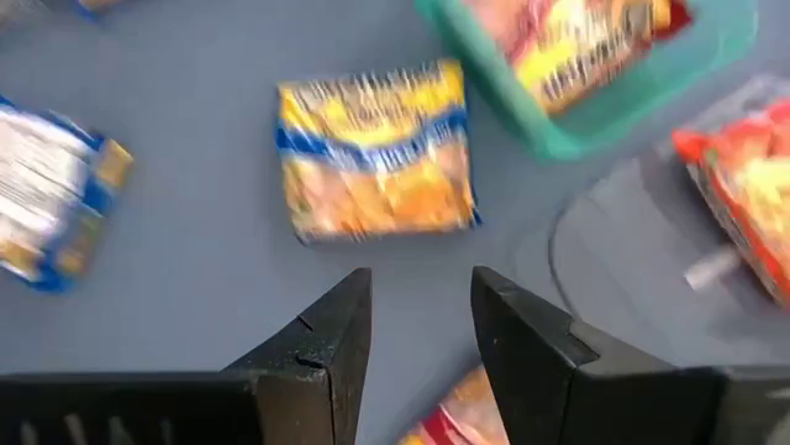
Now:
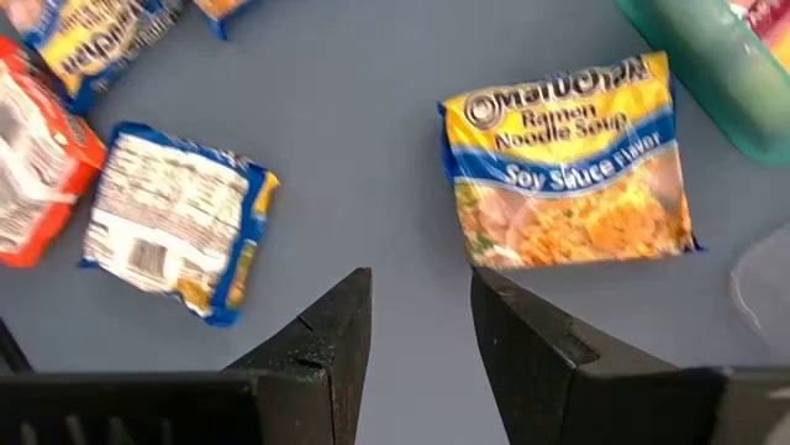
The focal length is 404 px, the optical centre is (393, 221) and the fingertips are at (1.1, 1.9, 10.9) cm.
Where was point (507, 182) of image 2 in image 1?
[327, 159]
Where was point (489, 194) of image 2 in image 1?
[312, 169]
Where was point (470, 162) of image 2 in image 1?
[298, 140]
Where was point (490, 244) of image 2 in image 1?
[310, 213]
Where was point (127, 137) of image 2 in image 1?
out of view
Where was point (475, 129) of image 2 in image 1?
[304, 113]
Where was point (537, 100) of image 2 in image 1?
[356, 93]
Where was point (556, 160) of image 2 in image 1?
[368, 142]
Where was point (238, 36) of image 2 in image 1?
[108, 27]
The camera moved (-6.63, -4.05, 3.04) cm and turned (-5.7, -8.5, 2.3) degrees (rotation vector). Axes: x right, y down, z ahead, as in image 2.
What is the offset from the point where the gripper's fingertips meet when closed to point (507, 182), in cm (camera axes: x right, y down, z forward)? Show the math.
Same point in image 1: (327, 159)
Lens distortion: small
Corrected for the turn = (327, 159) rotated by (5.7, 8.5, -2.3) degrees = (384, 120)
Shift in x = 384 - 507 = -123 px
Pixels from centre = 384 - 393 = -9 px
Depth = (focal length · move right - pixels from centre · move ahead) / shift = (404 · (-6.63) - (-9) · 3.04) / (-123) = (-2678.52 - (-27.36)) / (-123) = -2651.16 / (-123) = 21.6 cm
Right of the camera = (x - centre x) · depth / focal length = (507 - 393) · 21.6 / 404 = 6.1 cm
Down from the camera = (y - centre y) · depth / focal length = (182 - 221) · 21.6 / 404 = -2.1 cm
From the fingertips = (right, down, depth) - fingertips = (6.1, -2.1, 21.6) - (1.1, 1.9, 10.9) = (5.0, -4.0, 10.7) cm
If I closed now, would that point be between the fingertips? no
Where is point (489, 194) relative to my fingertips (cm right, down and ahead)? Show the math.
Same point in image 1: (312, 169)
Lens distortion: small
Corrected for the turn = (312, 169) rotated by (5.7, 8.5, -2.3) degrees = (369, 131)
Shift in x = 369 - 489 = -120 px
Pixels from centre = 369 - 393 = -24 px
Depth = (focal length · move right - pixels from centre · move ahead) / shift = (404 · (-6.63) - (-24) · 3.04) / (-120) = (-2678.52 - (-72.96)) / (-120) = -2605.56 / (-120) = 21.7 cm
Right of the camera = (x - centre x) · depth / focal length = (489 - 393) · 21.7 / 404 = 5.2 cm
Down from the camera = (y - centre y) · depth / focal length = (194 - 221) · 21.7 / 404 = -1.5 cm
From the fingertips = (right, down, depth) - fingertips = (5.2, -1.5, 21.7) - (1.1, 1.9, 10.9) = (4.1, -3.4, 10.8) cm
If I closed now, would that point be between the fingertips? no
